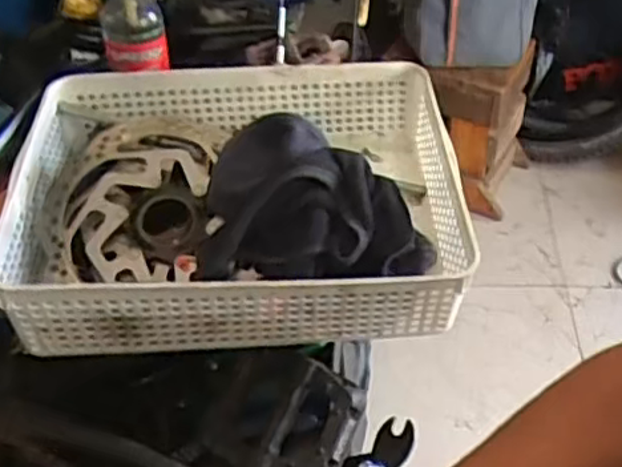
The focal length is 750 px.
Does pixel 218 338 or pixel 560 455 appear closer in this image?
pixel 560 455

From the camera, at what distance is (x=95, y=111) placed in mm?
678

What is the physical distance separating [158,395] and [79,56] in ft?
1.35

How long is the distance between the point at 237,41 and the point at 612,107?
1.50 meters

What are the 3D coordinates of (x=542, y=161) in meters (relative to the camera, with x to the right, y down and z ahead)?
(0.627, -0.193, 1.975)

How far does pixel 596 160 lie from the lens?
6.412 ft

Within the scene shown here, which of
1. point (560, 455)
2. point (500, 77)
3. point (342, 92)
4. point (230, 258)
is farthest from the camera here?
point (500, 77)

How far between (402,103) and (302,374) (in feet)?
0.85

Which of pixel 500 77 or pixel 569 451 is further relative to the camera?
pixel 500 77

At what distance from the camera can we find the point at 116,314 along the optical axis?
52.3 centimetres

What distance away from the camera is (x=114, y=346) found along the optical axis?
550mm

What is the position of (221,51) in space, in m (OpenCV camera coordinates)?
(-0.112, -0.230, 0.948)

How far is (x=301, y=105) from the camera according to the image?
2.246 feet

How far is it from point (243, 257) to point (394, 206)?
0.12 meters

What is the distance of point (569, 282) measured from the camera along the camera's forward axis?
5.748 ft

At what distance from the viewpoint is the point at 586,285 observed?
175.6 cm

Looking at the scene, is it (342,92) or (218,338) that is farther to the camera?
(342,92)

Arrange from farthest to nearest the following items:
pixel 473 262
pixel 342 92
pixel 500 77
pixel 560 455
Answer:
1. pixel 500 77
2. pixel 342 92
3. pixel 473 262
4. pixel 560 455

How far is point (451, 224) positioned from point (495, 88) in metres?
1.15

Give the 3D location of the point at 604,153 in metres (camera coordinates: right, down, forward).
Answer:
(0.781, -0.210, 1.927)

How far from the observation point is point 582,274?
1.76 meters

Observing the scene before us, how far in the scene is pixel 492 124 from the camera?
5.475 feet

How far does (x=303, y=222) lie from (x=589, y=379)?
22.7 cm
